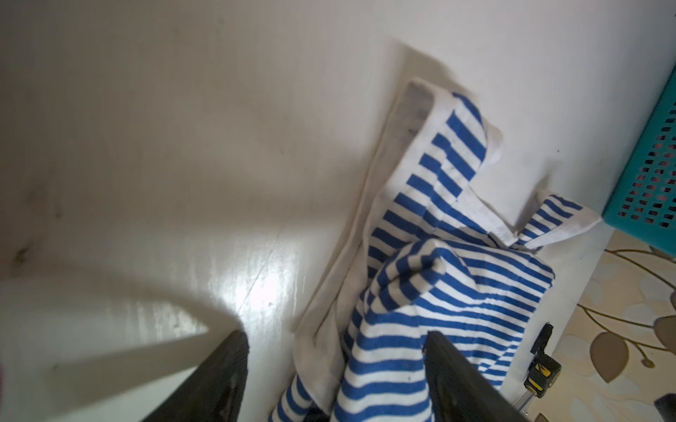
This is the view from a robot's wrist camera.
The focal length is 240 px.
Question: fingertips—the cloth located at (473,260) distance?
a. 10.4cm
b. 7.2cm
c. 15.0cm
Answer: a

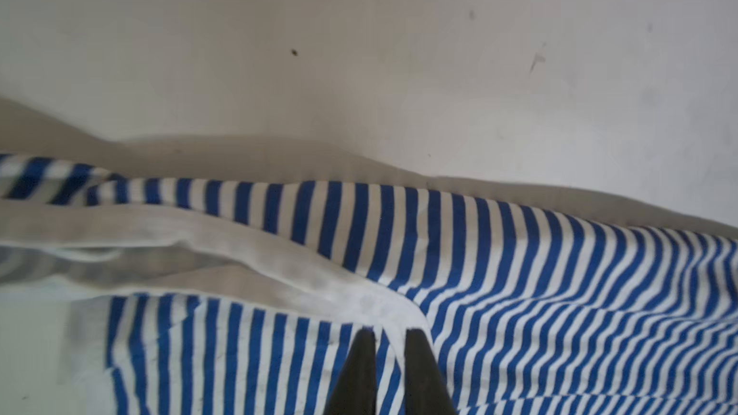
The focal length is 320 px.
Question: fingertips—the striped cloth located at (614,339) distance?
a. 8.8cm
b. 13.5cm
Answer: b

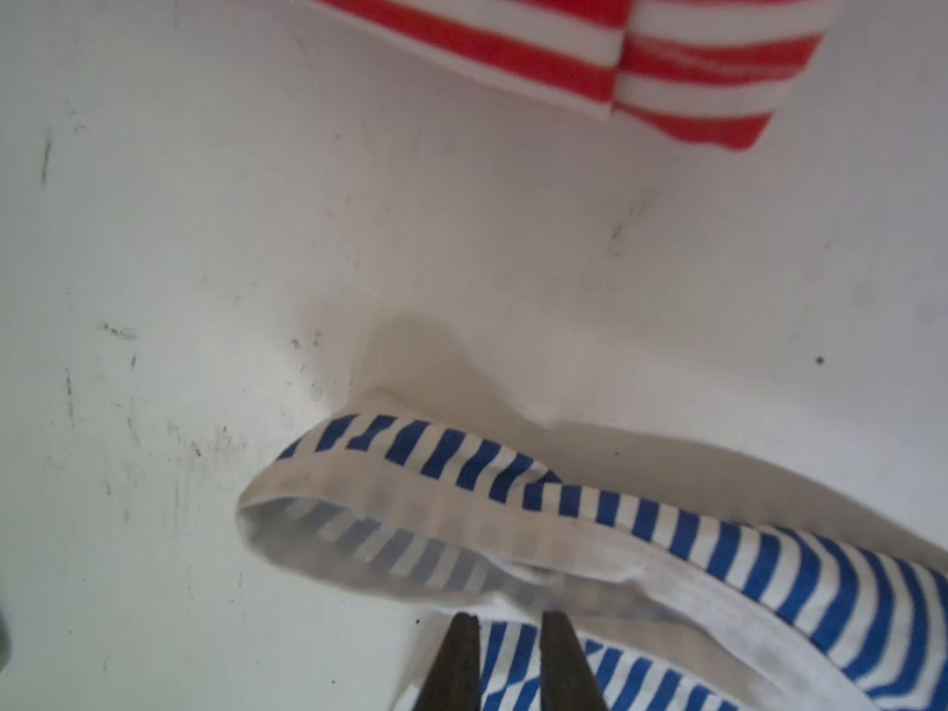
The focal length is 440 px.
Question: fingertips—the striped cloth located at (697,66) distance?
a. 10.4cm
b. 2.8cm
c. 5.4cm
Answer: a

